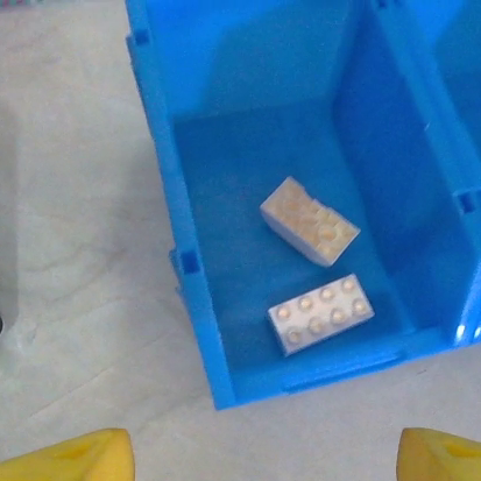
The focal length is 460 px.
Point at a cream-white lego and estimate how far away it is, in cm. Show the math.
Location: (312, 227)
Edge pixels: (271, 194), (342, 251)
Size in the image = sqrt((342 - 271)**2 + (251 - 194)**2) = 91 px
True size ~ 6.3 cm
Depth = focal length * true size / size in the image = 460 * 6.3 / 91 = 31.8 cm
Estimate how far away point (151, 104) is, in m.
0.237
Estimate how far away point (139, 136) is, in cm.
35.8
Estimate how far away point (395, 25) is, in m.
0.264
